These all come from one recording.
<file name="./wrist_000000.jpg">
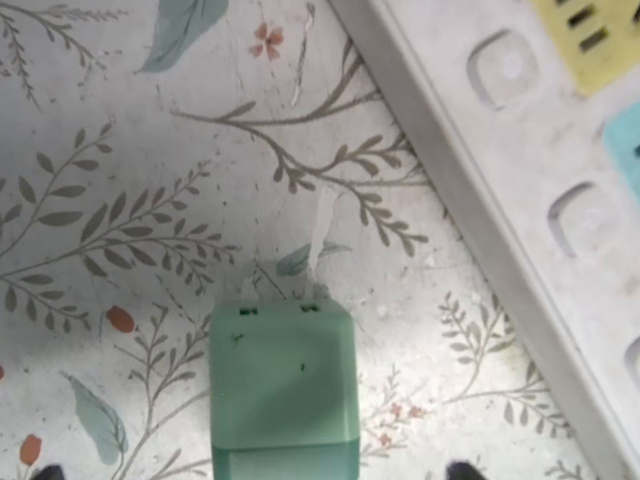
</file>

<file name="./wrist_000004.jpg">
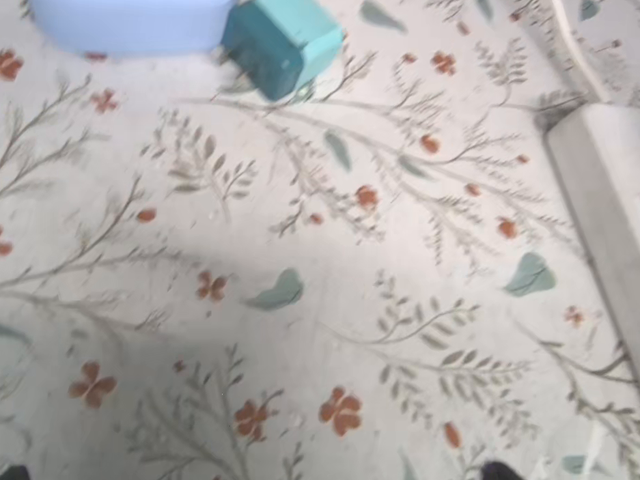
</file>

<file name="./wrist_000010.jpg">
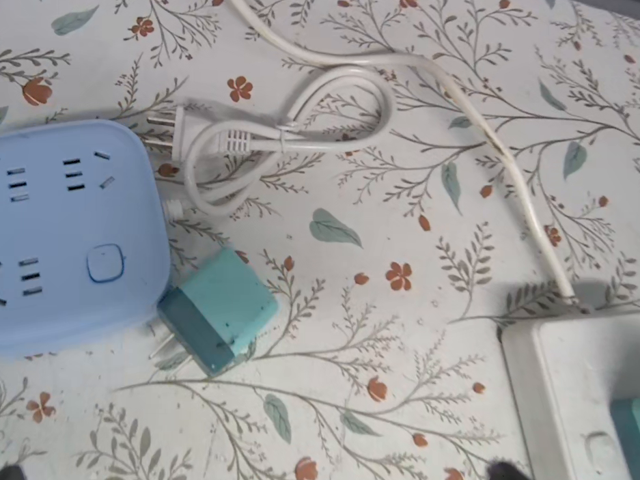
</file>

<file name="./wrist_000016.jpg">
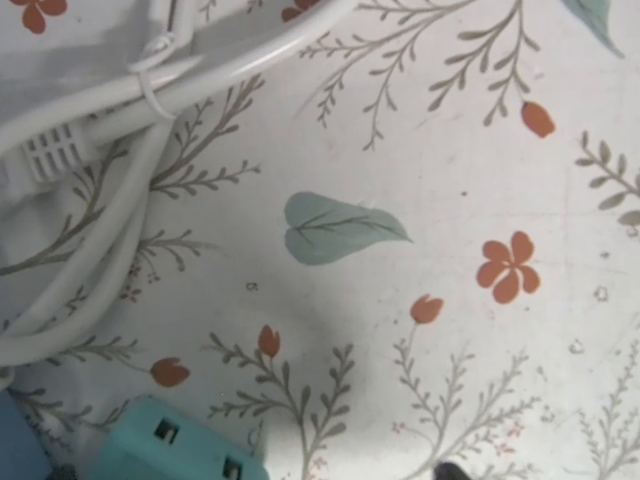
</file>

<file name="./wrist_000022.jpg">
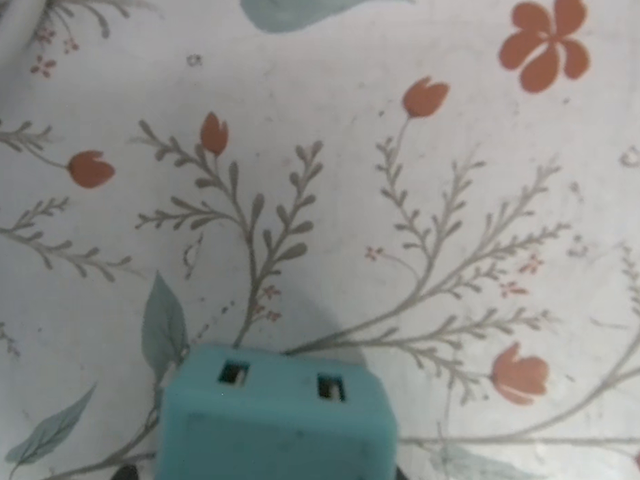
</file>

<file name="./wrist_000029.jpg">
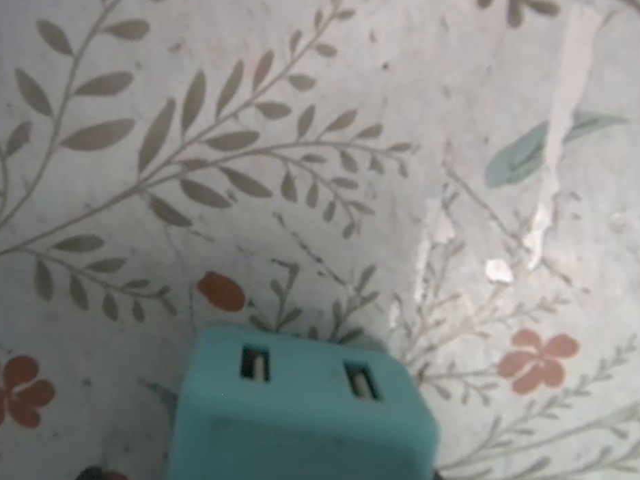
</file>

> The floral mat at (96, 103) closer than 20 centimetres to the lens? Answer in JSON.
{"result": true}
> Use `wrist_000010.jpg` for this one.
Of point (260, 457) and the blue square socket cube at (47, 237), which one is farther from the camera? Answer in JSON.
{"result": "point (260, 457)"}
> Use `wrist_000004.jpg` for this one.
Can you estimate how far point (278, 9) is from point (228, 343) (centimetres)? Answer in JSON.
{"result_cm": 14.5}
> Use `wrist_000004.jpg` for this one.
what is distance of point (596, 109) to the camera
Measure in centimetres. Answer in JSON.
{"result_cm": 26.7}
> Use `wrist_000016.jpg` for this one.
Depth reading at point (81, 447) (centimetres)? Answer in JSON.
{"result_cm": 11.7}
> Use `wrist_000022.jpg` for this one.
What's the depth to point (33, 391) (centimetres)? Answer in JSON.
{"result_cm": 9.8}
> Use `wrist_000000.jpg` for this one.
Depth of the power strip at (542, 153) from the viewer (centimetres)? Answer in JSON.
{"result_cm": 12.6}
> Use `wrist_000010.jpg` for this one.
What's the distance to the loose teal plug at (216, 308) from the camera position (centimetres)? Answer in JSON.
{"result_cm": 20.9}
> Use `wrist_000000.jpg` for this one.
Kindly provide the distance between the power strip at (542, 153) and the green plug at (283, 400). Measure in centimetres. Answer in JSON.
{"result_cm": 9.0}
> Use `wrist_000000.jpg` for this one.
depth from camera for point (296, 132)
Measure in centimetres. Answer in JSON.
{"result_cm": 14.3}
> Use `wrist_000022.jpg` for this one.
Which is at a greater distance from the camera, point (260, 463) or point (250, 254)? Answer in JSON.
{"result": "point (250, 254)"}
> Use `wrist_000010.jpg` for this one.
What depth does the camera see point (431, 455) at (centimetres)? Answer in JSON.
{"result_cm": 24.9}
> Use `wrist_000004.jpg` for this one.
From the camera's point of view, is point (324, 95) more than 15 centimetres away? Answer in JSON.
{"result": true}
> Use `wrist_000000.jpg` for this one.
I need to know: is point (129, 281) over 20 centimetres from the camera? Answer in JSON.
{"result": false}
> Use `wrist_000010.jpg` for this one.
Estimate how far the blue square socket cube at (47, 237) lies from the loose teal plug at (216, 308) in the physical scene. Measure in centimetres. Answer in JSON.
{"result_cm": 8.2}
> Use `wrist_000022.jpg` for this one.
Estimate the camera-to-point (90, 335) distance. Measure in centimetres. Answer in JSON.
{"result_cm": 9.7}
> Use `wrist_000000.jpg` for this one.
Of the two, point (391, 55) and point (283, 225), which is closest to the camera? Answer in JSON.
{"result": "point (391, 55)"}
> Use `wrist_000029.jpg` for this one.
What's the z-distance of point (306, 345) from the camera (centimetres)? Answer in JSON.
{"result_cm": 8.7}
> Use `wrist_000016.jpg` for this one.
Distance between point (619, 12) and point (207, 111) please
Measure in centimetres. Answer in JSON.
{"result_cm": 10.9}
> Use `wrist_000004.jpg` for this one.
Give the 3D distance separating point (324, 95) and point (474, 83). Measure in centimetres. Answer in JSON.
{"result_cm": 10.1}
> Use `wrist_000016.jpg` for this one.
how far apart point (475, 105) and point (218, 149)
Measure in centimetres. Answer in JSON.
{"result_cm": 6.8}
